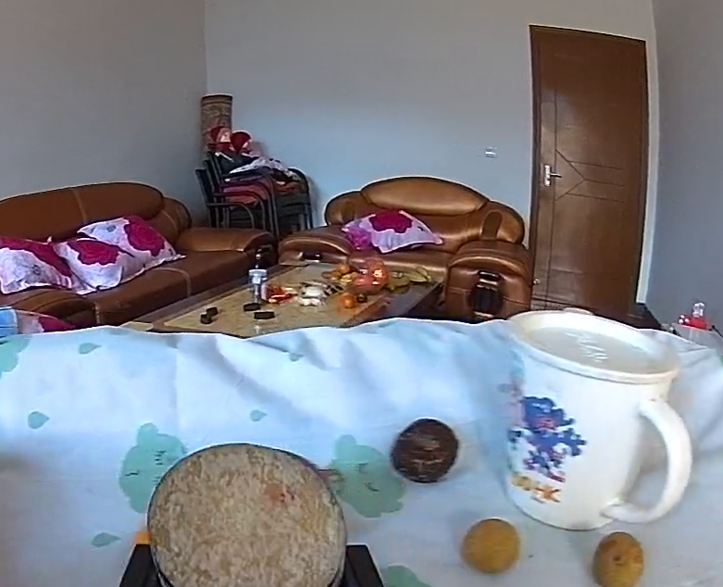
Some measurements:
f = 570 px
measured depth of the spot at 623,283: 4.083 m
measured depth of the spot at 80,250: 2.505 m
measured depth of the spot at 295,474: 0.103 m
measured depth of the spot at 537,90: 3.976 m
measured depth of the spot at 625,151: 3.890 m
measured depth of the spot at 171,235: 3.476 m
